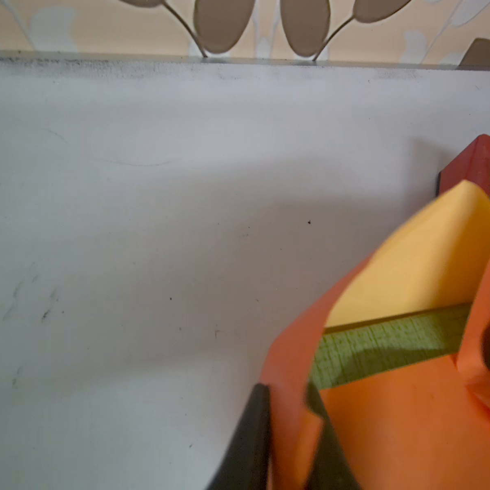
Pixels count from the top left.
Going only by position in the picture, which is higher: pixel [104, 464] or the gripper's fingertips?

The gripper's fingertips are higher in the picture.

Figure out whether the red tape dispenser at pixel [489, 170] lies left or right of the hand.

Right for the red tape dispenser at pixel [489, 170].

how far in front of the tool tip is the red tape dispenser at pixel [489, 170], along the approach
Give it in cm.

20.2 cm along the approach axis.

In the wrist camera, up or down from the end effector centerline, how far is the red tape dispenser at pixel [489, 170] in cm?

A correction of 3.0 cm up.

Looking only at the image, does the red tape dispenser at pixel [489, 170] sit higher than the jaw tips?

Yes.

